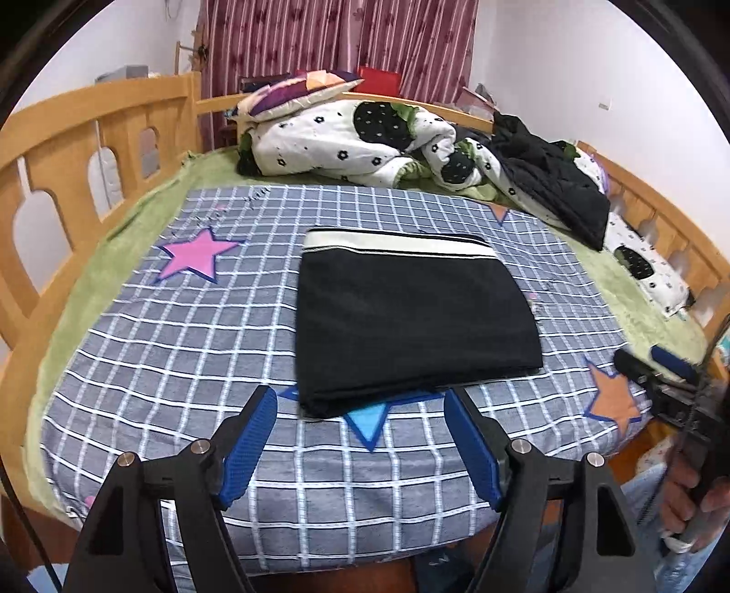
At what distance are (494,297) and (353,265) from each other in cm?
20.8

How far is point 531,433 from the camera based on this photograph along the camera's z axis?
266 millimetres

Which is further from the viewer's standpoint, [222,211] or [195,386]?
[222,211]

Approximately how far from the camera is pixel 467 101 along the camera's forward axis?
176.8cm

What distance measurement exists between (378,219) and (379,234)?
178mm

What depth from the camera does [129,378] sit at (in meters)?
0.246

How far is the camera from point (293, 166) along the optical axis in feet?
2.152

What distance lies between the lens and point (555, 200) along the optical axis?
722mm

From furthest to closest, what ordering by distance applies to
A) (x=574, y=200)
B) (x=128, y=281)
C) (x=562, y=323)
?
(x=574, y=200) > (x=562, y=323) > (x=128, y=281)

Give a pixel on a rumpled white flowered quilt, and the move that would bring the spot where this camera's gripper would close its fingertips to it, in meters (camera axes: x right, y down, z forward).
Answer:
(351, 142), offset (-0.022, -0.473, 0.479)

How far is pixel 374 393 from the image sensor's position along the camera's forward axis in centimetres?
27.1

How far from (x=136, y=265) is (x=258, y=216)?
10.79 inches

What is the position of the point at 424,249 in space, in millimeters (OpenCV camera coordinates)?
(99, -104, 418)

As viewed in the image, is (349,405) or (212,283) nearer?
(349,405)

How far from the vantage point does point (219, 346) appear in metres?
0.311

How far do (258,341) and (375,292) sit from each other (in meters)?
0.159

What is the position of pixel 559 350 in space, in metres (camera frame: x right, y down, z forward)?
(0.323, 0.055, 0.372)

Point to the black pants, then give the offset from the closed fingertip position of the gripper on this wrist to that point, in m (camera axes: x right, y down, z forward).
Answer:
[410,315], offset (0.061, -0.036, 0.205)

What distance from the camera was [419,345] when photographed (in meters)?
0.306

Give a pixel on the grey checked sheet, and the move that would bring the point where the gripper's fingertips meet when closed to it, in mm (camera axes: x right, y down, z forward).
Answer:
(183, 347), offset (-220, 4, 168)
